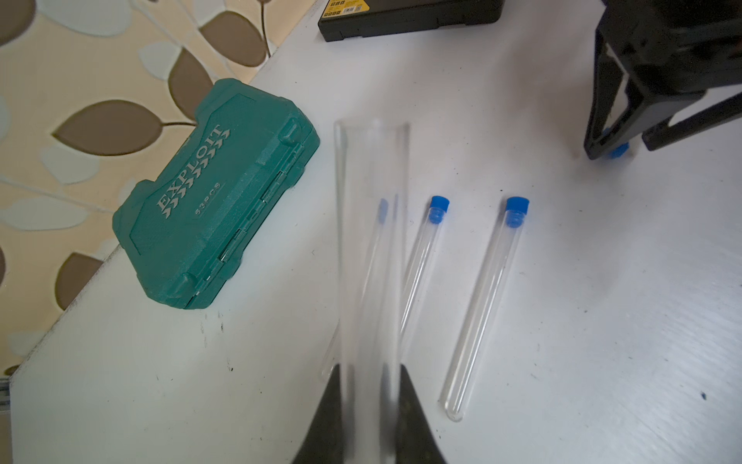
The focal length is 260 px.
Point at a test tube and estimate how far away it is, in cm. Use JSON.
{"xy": [490, 282], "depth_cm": 20.0}
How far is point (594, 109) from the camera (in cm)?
18.5
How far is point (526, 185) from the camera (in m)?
0.216
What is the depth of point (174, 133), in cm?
41.1
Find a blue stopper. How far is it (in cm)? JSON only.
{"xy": [439, 202], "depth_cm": 22.8}
